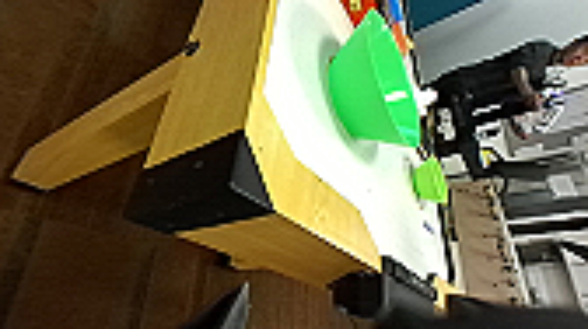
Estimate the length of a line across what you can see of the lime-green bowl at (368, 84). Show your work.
Physical size ≈ 14.5 cm
Opposite edges: (354, 35), (386, 142)
Apparent size = √((386 − 354)² + (142 − 35)²) = 112 px
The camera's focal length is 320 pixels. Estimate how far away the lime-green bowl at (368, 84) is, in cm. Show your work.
Distance from the camera = focal length × physical size / apparent size = 320 × 14.5 / 112 = 41.4 cm
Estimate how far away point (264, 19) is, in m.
0.317
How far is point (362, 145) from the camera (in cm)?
50.5
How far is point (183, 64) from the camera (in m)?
0.391
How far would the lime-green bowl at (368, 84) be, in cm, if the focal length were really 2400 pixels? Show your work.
Distance from the camera = focal length × physical size / apparent size = 2400 × 14.5 / 112 = 310.7 cm
